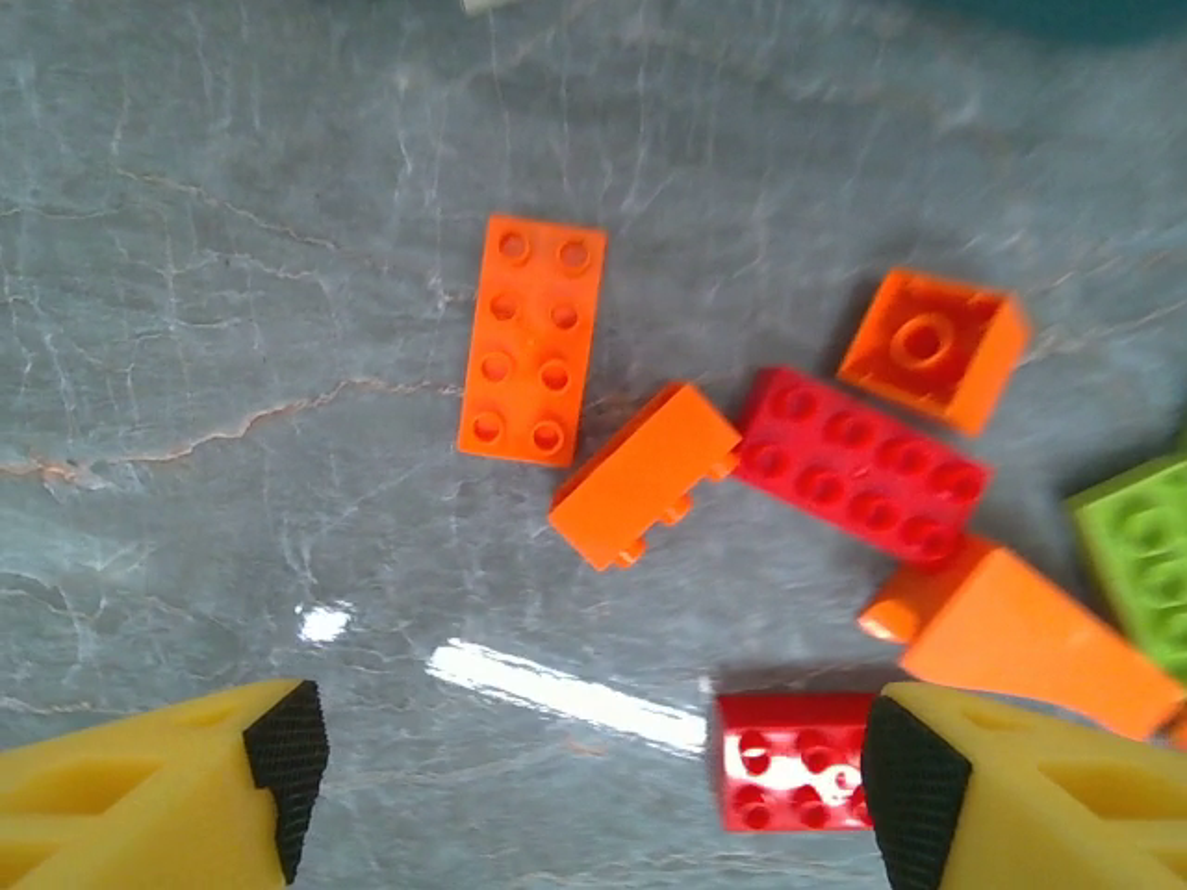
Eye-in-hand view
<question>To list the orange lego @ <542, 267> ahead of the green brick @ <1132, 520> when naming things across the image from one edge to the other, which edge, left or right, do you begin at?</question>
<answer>Left</answer>
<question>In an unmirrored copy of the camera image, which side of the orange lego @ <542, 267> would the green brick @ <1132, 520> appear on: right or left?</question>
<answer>Right</answer>
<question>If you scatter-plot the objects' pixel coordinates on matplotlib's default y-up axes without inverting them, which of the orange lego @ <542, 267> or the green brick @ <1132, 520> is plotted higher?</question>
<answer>The green brick</answer>
